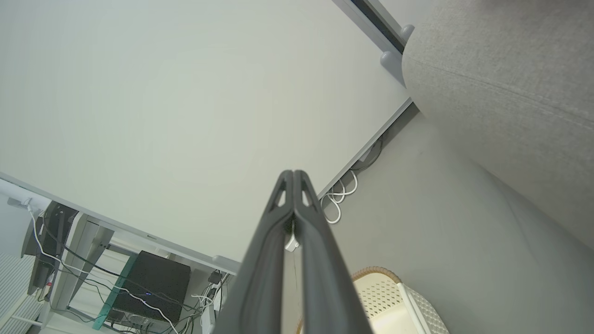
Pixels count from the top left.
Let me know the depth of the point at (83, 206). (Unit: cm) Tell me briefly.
Relative to the camera, the point at (83, 206) sits at a depth of 74.1 cm.
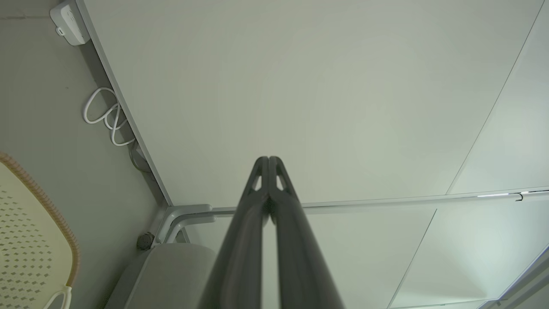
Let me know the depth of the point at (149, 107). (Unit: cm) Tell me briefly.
Relative to the camera, the point at (149, 107) sits at a depth of 64.6 cm.
